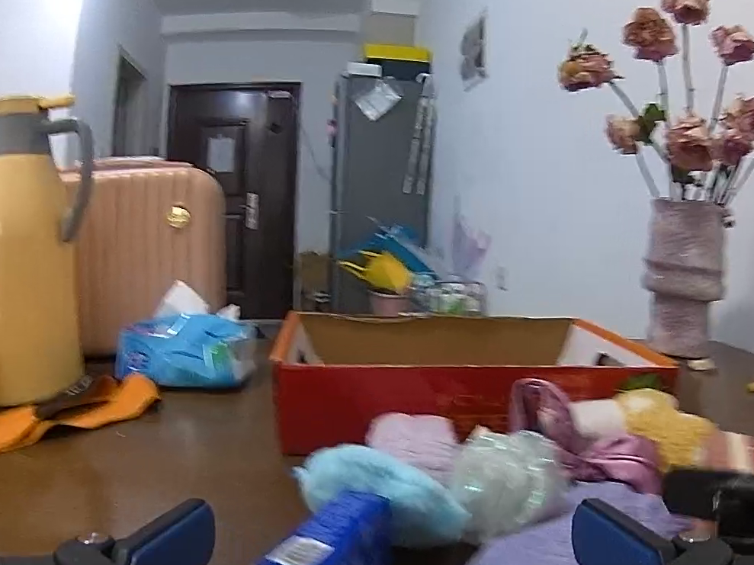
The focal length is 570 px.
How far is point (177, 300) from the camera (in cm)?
57.4
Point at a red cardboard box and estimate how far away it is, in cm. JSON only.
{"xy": [341, 373], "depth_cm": 40.4}
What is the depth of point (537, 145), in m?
1.78
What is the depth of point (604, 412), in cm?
38.8
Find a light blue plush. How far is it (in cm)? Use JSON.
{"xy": [429, 517], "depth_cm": 25.9}
